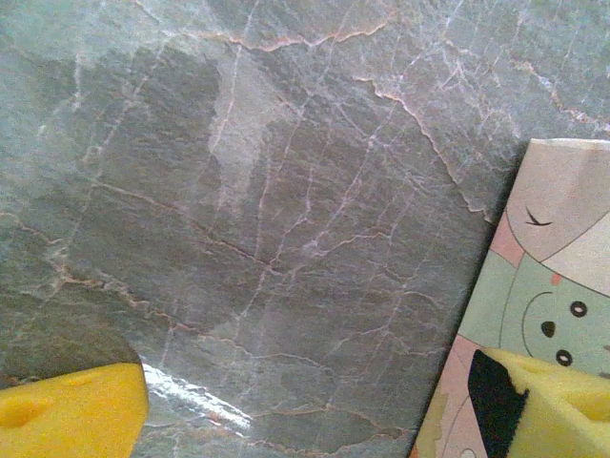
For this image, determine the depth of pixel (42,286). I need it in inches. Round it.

3 inches

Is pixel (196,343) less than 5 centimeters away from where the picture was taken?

nope

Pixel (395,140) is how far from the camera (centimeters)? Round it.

10 centimeters

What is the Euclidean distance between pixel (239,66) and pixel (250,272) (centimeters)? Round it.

5 centimeters

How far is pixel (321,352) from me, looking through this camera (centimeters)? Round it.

11 centimeters

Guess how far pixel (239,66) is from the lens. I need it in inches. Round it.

3 inches

